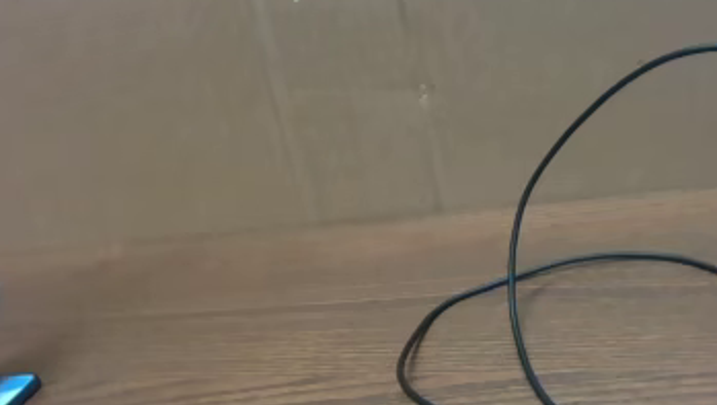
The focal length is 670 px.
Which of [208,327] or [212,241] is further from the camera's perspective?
[212,241]

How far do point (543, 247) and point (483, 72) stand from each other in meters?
0.17

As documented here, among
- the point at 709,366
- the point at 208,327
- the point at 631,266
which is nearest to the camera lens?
the point at 709,366

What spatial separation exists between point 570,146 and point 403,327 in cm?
24.1

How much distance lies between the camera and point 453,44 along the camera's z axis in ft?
1.94

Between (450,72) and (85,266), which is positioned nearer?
(450,72)

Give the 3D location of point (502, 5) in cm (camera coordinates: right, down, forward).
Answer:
(12.3, -16.7, 56.7)

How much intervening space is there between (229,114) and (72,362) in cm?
27.7

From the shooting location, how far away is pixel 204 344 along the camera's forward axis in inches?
20.82

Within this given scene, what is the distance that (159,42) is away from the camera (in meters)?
0.68

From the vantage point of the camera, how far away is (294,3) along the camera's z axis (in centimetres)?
62.5

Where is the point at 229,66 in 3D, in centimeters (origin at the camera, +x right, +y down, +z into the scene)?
(-12.4, -13.1, 67.1)

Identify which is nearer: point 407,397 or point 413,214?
point 407,397

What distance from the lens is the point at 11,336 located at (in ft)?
2.08

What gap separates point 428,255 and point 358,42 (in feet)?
0.68

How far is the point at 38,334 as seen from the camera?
624mm

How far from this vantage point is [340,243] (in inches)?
25.37

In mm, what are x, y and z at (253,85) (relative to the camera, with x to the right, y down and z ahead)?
(-100, -114, 670)

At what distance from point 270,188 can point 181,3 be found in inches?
7.74

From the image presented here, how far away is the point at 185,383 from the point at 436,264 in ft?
0.71

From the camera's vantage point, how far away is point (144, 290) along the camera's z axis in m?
0.65

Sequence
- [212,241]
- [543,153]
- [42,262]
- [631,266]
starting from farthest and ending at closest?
1. [42,262]
2. [212,241]
3. [543,153]
4. [631,266]

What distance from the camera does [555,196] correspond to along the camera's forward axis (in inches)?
24.13
